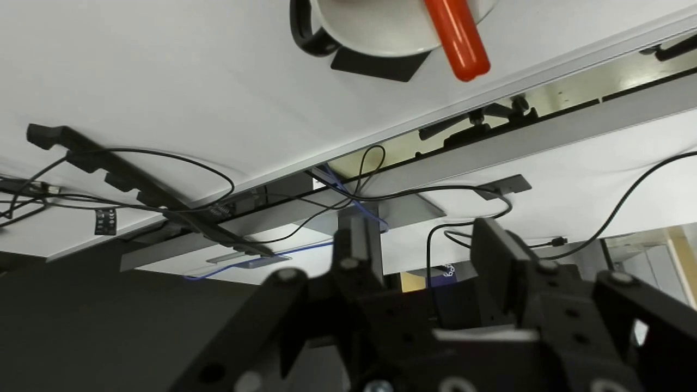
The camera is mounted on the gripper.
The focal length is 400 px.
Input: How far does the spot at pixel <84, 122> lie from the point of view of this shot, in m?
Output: 0.423 m.
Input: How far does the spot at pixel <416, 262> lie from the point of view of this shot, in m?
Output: 1.098 m.
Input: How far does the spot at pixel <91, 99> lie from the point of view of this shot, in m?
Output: 0.389 m.
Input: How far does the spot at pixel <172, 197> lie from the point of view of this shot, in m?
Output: 0.615 m.
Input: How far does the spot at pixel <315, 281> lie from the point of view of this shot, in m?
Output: 0.127 m.
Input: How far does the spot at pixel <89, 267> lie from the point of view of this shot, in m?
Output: 1.024 m.
